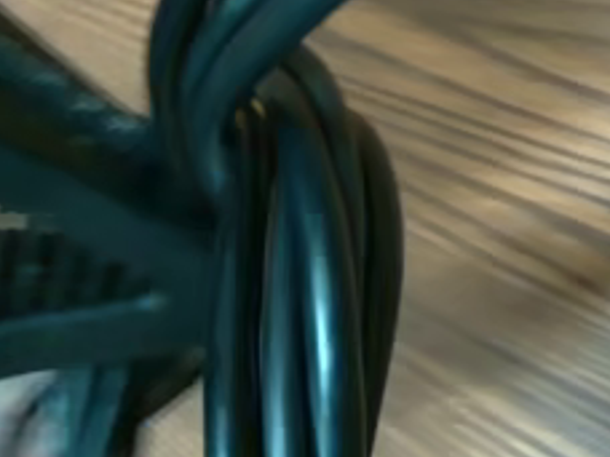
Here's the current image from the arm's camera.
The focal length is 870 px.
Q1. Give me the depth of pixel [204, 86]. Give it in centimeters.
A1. Roughly 11.2 centimeters.

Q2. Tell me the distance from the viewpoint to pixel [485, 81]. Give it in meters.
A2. Roughly 0.223 meters.

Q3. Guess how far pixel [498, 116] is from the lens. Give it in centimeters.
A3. Roughly 22.0 centimeters.

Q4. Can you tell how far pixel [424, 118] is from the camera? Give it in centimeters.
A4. Roughly 23.4 centimeters.

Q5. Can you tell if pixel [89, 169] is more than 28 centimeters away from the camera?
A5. No.

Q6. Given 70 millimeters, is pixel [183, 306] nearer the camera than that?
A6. No.

